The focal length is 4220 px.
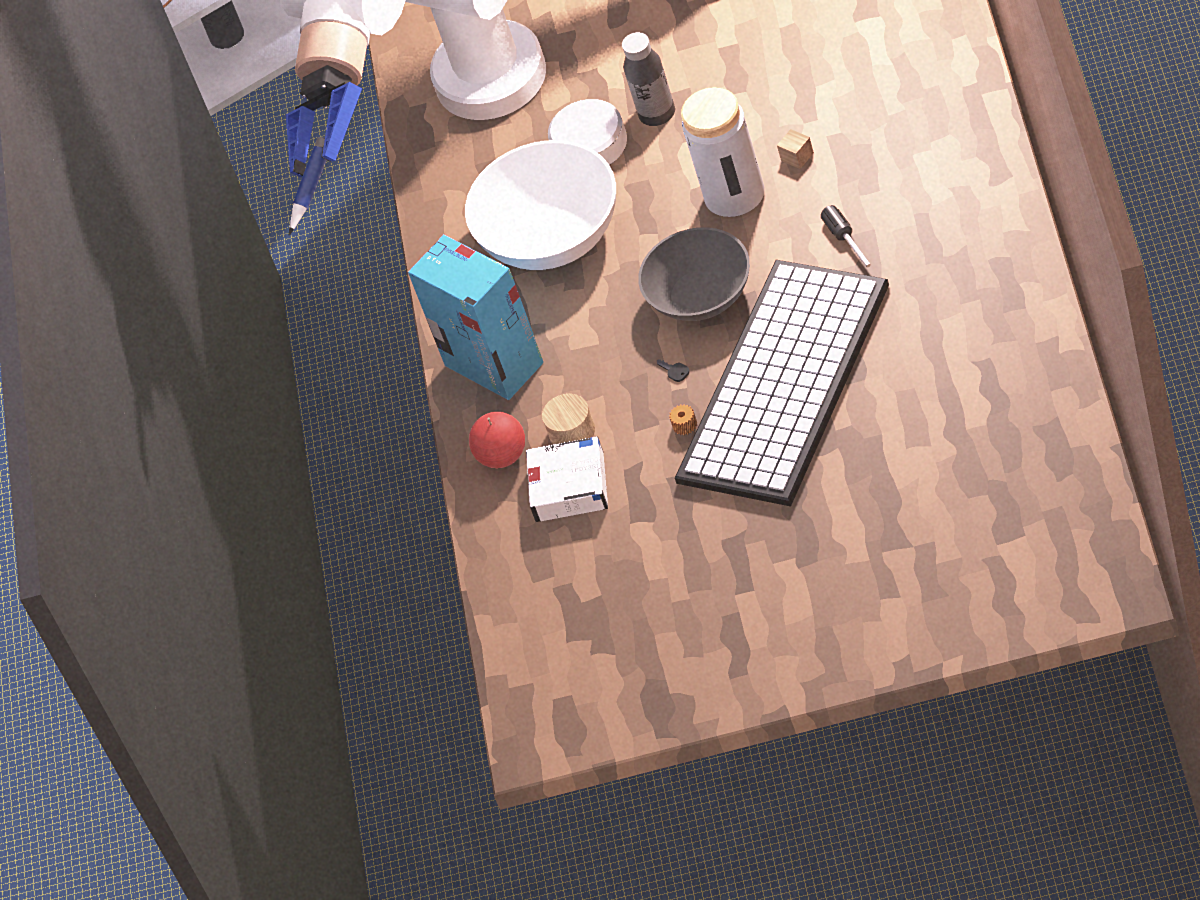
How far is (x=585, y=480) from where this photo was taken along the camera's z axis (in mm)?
4409

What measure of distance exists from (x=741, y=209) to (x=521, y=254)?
0.25m

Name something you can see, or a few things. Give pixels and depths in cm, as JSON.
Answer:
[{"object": "keyboard", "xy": [782, 382], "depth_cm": 444.8}, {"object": "bowl", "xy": [542, 204], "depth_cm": 468.7}]

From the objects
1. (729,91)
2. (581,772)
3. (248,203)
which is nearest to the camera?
(581,772)

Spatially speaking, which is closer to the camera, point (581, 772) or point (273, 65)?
point (581, 772)

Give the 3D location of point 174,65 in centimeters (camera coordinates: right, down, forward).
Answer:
(-55.4, -50.0, 549.7)

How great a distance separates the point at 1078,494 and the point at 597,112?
77.0 cm

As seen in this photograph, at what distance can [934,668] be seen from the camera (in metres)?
4.20

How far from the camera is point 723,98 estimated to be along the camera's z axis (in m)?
4.53

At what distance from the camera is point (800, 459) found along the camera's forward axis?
14.375 ft

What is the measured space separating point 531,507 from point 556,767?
12.30 inches

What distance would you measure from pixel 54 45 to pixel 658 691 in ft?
3.40

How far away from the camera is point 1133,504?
4.27 metres

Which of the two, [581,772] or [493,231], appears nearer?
[581,772]

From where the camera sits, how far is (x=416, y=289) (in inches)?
176.26

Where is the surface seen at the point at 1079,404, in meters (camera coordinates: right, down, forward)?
(0.495, -0.047, 4.364)

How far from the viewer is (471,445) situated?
14.619 feet

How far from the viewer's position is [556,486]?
4.41m
